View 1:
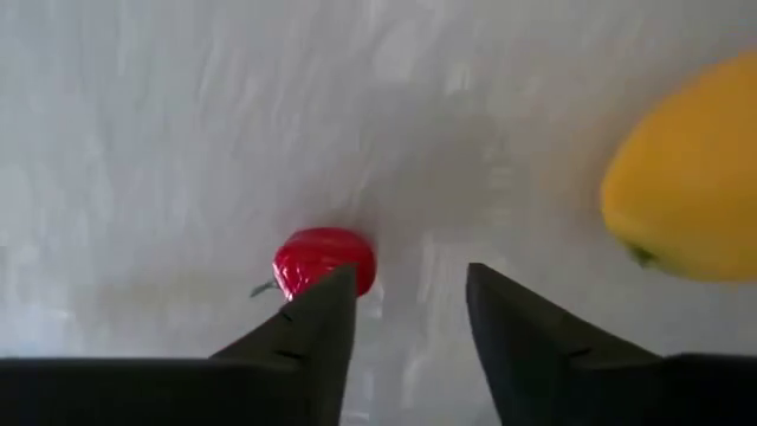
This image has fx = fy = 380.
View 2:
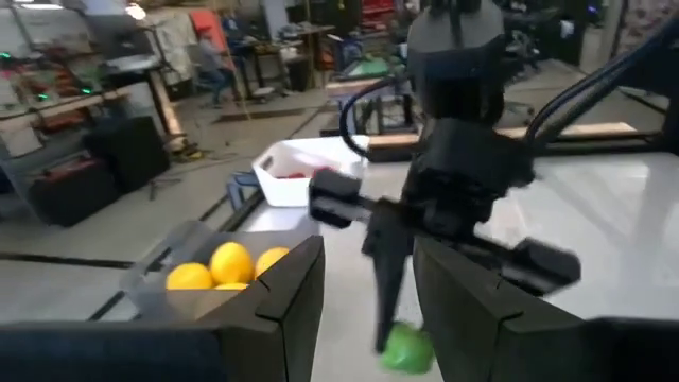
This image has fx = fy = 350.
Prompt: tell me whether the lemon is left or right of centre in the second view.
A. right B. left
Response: B. left

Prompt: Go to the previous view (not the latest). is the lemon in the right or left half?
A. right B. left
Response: A. right

